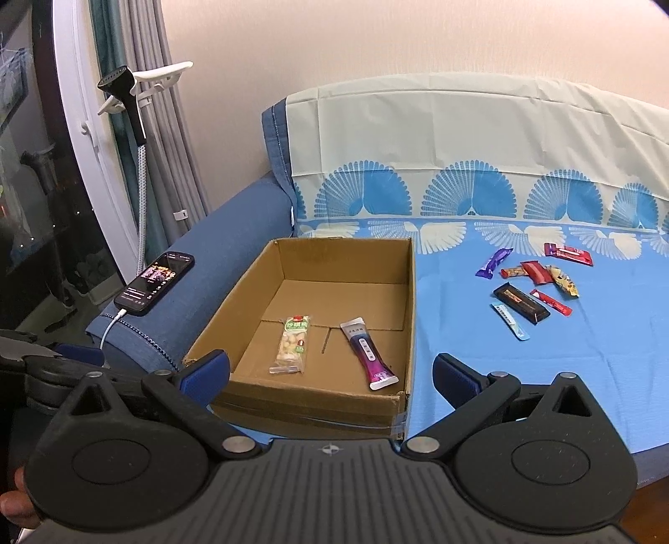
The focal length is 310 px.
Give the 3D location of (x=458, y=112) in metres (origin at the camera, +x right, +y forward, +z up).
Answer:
(0.331, 0.693, 0.439)

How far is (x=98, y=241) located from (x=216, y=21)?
97.4 cm

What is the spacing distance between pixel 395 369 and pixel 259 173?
92.1 cm

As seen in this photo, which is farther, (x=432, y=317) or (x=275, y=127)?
(x=275, y=127)

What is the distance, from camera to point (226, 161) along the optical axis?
3.628 ft

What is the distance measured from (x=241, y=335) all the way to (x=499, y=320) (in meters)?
0.46

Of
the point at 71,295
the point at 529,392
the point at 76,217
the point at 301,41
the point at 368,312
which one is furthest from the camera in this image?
the point at 71,295

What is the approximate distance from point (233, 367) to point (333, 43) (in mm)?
932

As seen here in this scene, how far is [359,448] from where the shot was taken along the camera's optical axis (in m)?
0.06

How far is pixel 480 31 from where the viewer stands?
0.62 m

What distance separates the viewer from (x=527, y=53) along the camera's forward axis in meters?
0.61

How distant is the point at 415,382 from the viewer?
44.9 cm

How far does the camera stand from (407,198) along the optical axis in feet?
2.70

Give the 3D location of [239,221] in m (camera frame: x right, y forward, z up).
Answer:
(-0.215, 0.697, 0.136)

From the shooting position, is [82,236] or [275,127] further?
[82,236]

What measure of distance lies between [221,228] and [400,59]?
2.318 ft

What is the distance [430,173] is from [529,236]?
323 mm

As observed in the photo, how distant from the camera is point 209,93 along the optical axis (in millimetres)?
955

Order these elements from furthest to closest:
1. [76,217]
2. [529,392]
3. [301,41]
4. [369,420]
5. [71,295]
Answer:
[71,295] → [76,217] → [301,41] → [369,420] → [529,392]

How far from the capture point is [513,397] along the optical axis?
0.08 m

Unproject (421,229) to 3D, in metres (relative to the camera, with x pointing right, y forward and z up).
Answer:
(0.243, 0.823, 0.136)

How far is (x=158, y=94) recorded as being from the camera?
83.5 centimetres

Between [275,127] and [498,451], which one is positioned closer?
[498,451]
